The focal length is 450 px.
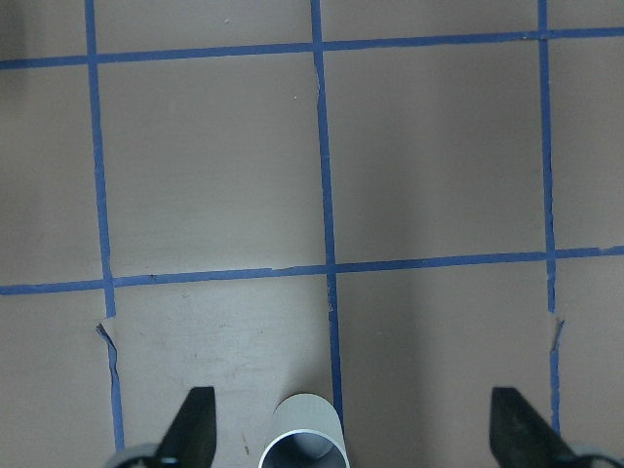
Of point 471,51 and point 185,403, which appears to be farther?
point 471,51

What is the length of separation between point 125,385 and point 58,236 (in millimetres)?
175

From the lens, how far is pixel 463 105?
18.99 inches

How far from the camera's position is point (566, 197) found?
19.21 inches

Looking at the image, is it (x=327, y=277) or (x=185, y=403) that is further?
(x=327, y=277)

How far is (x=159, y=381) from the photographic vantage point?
489 mm

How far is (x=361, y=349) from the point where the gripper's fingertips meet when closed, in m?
0.339

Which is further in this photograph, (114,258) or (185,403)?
(114,258)

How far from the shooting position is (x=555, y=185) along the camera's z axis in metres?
0.487

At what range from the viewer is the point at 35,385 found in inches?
19.15

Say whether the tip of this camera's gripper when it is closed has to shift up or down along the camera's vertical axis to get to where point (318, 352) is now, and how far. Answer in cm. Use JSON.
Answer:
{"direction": "down", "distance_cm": 6.9}

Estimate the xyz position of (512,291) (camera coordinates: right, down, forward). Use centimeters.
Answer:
(21.5, 6.0, 49.1)

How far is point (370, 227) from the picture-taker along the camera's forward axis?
48.6 cm

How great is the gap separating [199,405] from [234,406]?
1.273ft

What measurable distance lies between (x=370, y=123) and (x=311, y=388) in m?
0.293

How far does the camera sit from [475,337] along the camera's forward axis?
492 millimetres

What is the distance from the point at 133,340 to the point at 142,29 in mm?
330

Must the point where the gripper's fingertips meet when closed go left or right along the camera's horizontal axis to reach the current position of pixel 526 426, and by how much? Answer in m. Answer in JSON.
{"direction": "right", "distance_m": 0.044}

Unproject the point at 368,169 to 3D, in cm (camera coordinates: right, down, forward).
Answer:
(5.7, -7.1, 48.4)

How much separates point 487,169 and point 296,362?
0.960 feet

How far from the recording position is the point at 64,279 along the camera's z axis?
48.3 centimetres

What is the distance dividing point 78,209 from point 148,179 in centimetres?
8.1

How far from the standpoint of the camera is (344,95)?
48.0cm

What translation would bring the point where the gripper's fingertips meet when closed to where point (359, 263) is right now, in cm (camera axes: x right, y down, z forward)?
(3.6, -2.7, 32.7)

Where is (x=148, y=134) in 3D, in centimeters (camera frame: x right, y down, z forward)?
(-17.6, -10.8, 47.9)
